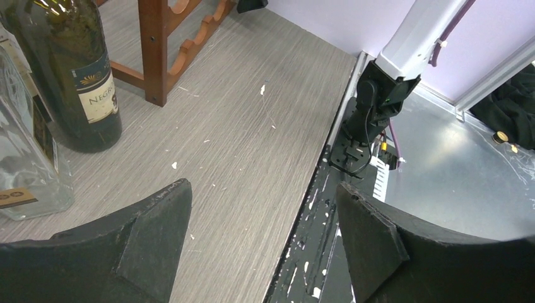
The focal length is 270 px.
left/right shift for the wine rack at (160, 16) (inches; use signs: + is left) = 4.8
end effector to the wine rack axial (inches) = 9.6
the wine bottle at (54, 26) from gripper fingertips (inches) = 8.9
